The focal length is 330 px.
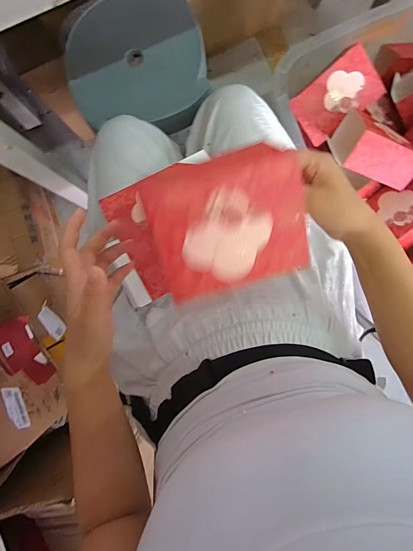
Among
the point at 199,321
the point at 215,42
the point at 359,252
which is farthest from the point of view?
the point at 215,42

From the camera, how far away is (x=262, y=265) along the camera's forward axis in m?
0.295

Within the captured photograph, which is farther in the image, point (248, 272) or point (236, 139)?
point (236, 139)

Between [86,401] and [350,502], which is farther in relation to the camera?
[86,401]

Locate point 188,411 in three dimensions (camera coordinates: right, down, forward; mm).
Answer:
(-18, 136, 332)

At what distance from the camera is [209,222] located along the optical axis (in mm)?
267

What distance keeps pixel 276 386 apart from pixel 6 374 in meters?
0.526

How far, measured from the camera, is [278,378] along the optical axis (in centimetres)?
31.4

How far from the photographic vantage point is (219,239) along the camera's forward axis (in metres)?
0.275

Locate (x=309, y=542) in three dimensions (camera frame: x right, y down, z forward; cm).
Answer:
(5.5, 14.2, 17.6)

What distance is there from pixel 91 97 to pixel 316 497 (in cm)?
66.7

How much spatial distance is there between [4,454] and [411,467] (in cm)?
56.8

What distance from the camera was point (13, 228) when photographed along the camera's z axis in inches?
30.06

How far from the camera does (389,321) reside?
0.346 meters

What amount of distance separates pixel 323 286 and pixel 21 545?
0.824 m

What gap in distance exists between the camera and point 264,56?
40.31 inches

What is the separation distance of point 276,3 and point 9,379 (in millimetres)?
1159

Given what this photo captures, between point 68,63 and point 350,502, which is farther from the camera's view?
point 68,63

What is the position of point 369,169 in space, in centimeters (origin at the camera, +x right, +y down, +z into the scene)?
(28.2, -18.3, 57.4)

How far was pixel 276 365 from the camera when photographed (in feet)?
1.066

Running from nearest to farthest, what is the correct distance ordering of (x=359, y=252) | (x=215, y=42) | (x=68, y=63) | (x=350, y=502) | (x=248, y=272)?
(x=350, y=502)
(x=248, y=272)
(x=359, y=252)
(x=68, y=63)
(x=215, y=42)

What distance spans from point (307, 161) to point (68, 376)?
307 millimetres

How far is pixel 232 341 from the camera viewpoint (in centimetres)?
36.8
